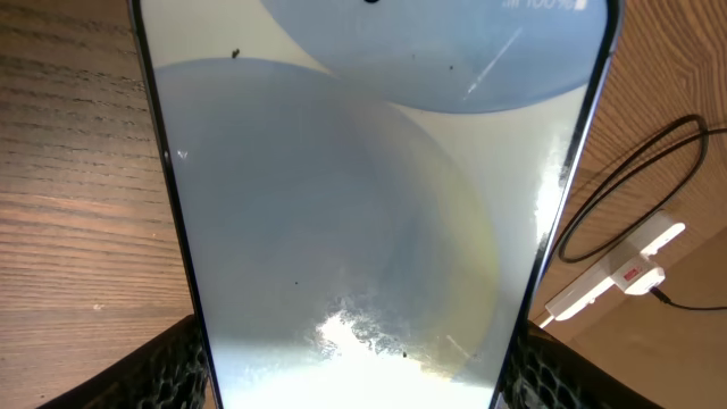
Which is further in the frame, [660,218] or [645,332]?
[645,332]

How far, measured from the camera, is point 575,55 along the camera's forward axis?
5.7 cm

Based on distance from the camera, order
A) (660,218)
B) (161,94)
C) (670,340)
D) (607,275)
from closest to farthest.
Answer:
(161,94)
(660,218)
(607,275)
(670,340)

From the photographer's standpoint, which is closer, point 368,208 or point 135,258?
point 368,208

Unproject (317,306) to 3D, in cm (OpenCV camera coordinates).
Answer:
(-1.0, 2.2, 8.0)

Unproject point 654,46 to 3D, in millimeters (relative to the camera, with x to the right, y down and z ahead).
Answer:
(183, -100, 230)

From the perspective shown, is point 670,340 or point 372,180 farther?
point 670,340

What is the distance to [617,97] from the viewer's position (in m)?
0.252

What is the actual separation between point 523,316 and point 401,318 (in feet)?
0.087

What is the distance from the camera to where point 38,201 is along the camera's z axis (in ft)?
0.464

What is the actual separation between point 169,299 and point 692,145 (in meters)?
0.478

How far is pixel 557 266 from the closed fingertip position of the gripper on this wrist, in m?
0.428

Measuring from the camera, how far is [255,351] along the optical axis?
8.7cm

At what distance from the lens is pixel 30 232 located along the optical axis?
14.9 centimetres

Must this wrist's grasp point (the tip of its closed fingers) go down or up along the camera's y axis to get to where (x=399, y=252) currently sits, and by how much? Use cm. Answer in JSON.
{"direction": "up", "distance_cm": 2.4}

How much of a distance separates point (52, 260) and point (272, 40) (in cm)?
17.0

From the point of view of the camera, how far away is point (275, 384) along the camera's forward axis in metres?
0.092

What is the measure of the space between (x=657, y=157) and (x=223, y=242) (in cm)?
40.2

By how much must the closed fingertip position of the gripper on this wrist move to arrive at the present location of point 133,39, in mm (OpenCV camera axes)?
(-74, -87, 23)

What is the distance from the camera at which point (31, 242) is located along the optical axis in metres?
0.152

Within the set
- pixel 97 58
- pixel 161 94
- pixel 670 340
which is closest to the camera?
pixel 161 94

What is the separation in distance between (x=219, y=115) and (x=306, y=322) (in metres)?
0.047

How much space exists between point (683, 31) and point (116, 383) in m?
0.328

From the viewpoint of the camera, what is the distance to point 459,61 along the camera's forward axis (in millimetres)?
58

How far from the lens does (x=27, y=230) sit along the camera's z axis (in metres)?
0.148

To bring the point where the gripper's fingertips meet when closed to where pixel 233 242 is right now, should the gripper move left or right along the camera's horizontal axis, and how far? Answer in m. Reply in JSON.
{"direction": "left", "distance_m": 0.025}

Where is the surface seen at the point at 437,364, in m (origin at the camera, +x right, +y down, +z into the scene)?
(0.017, 0.038, 0.087)
